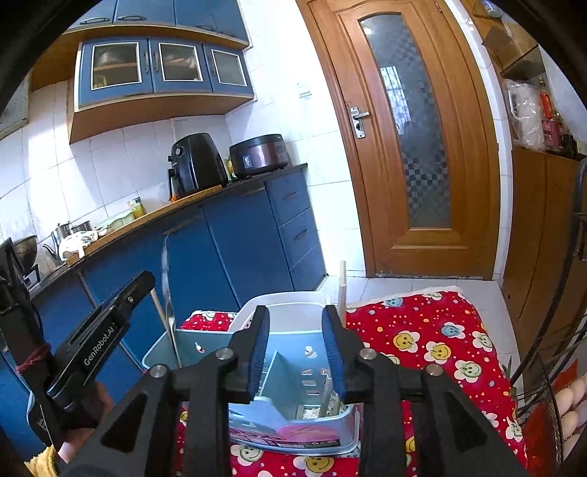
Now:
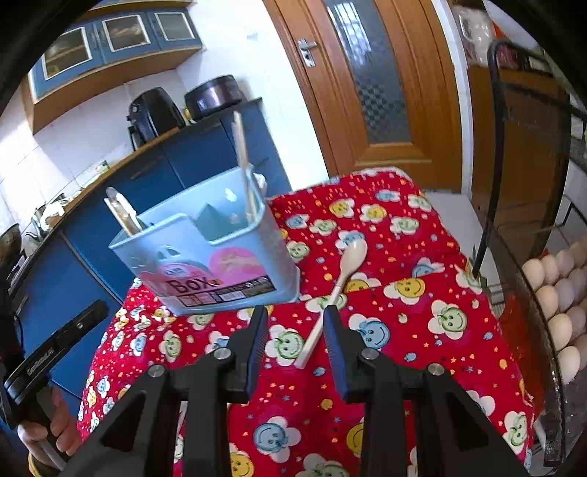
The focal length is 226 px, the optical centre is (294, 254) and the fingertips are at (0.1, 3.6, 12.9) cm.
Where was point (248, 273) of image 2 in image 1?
[320, 438]
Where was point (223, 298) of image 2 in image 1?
[279, 445]
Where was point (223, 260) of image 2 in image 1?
[297, 430]
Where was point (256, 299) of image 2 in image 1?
[316, 450]
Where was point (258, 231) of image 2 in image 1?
[345, 417]
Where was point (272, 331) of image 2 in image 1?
out of view
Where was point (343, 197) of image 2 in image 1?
[408, 328]
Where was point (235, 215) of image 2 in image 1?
[308, 370]
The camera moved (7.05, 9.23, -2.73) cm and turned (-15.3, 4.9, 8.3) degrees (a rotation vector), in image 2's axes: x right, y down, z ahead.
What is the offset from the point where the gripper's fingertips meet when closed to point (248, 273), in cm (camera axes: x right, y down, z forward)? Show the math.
Match in image 1: (320, 438)
Lens distortion: too large to triangulate
Depth ~ 20.9 cm
Right of the camera = (x - centre x) * depth / focal length = (248 - 294) * 20.9 / 226 = -4.3 cm
Down from the camera = (y - centre y) * depth / focal length = (273 - 254) * 20.9 / 226 = 1.8 cm
Offset = (right, down, depth) - fingertips = (-4.3, 1.8, 20.9) - (0.1, 3.6, 12.9) = (-4.4, -1.8, 8.0) cm
Between the fingers? no
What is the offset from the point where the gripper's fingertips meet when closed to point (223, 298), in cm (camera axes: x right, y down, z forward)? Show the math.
Match in image 1: (279, 445)
Lens distortion: too large to triangulate
Depth ~ 23.3 cm
Right of the camera ~ -7.7 cm
Down from the camera ~ 4.7 cm
Offset = (right, down, depth) - fingertips = (-7.7, 4.7, 23.3) - (0.1, 3.6, 12.9) = (-7.8, 1.1, 10.4) cm
Between the fingers? no
